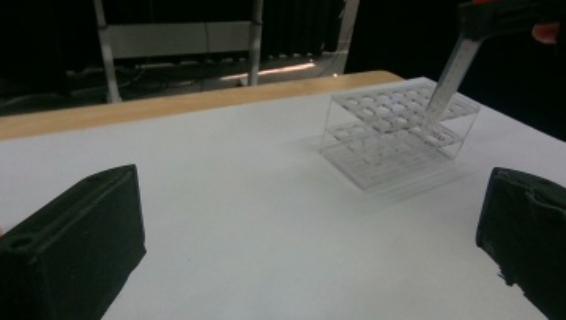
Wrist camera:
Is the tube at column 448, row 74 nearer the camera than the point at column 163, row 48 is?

yes

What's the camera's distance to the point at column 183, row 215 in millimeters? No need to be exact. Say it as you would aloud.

two hundred ninety-six millimetres

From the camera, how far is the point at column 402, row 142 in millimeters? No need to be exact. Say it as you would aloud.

four hundred thirty-eight millimetres

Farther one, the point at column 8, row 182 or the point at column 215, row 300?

the point at column 8, row 182

